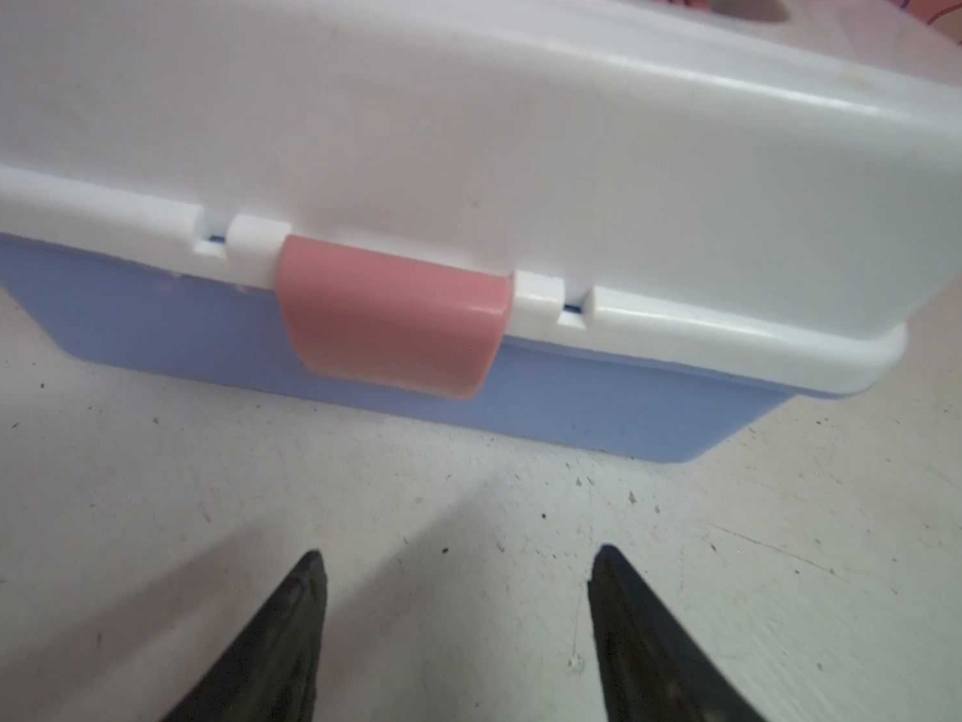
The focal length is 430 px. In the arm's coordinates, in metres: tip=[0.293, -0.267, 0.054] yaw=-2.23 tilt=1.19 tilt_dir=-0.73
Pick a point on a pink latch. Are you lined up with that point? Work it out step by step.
Pink latch: at (394, 322)
Going straight down, the gripper lands at: (426, 620)
Offset right in the image ≈ -0.018 m
Offset up in the image ≈ 0.035 m
Image right, in the arm's axes = (cos(yaw), sin(yaw)) = (cos(-2.23), sin(-2.23)) = (-0.612, -0.790)
Image up, in the arm's axes = (-sin(yaw), cos(yaw)) = (0.790, -0.612)
Move = offset right × image right + offset up × image up = -0.018 × (-0.612, -0.790) + 0.035 × (0.790, -0.612) = (0.039, -0.007) m
New position = tip + move = (0.293, -0.267) + (0.039, -0.007) = (0.332, -0.274) m
Length of the move = √(0.039² + (-0.007)²) = 0.040 m
Lined up (within 0.02 m)? 0.040 ≥ 0.02, so no
